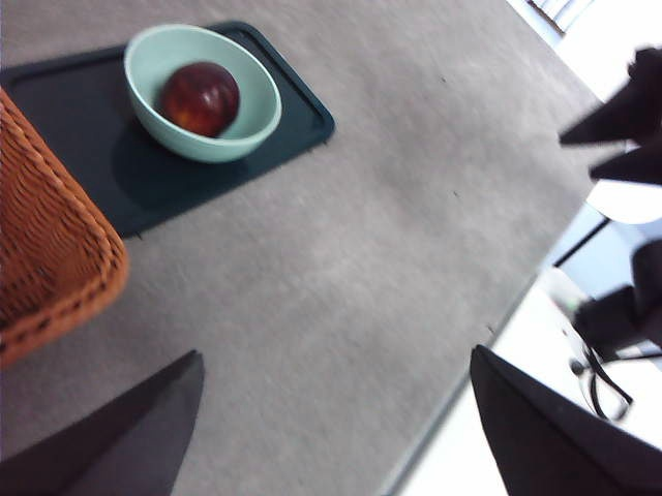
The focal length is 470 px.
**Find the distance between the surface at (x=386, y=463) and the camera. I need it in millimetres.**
354 millimetres

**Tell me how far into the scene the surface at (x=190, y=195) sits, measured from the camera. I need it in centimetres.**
38.4 centimetres

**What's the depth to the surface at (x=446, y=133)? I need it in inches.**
23.5 inches

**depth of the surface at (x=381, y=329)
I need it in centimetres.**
41.0 centimetres

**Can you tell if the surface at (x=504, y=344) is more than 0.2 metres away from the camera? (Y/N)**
Y

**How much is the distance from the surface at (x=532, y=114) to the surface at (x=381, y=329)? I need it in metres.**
0.494 metres

